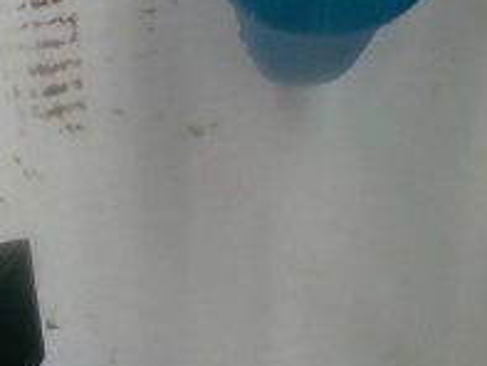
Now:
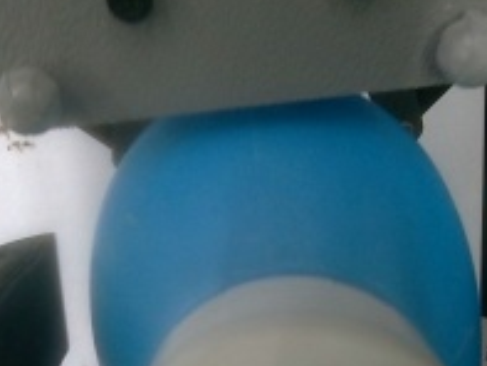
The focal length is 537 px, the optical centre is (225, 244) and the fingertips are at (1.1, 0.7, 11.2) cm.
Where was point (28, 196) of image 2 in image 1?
[75, 178]
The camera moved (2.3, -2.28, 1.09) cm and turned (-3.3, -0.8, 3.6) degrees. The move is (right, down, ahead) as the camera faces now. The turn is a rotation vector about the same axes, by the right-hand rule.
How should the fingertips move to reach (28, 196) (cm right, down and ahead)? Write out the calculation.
In image 1: (75, 178)
Lens distortion: small
With the camera's turn undone = (75, 178) rotated by (3.3, 0.8, -3.6) degrees = (77, 156)
Disparity in x = 77 - 28 = 49 px
Pixels from centre = 77 - 225 = -148 px
Depth = (focal length · move right - pixels from centre · move ahead) / disparity = (537 · 2.3 - (-148) · 1.09) / 49 = (1235.1 - (-161.32)) / 49 = 1396.42 / 49 = 28.5 cm
Right of the camera = (x - centre x) · depth / focal length = (28 - 225) · 28.5 / 537 = -10.5 cm
Down from the camera = (y - centre y) · depth / focal length = (196 - 244) · 28.5 / 537 = -2.5 cm
Offset = (right, down, depth) - fingertips = (-10.5, -2.5, 28.5) - (1.1, 0.7, 11.2) = (-11.6, -3.2, 17.3) cm
Would closing now pinch that exact spot? no
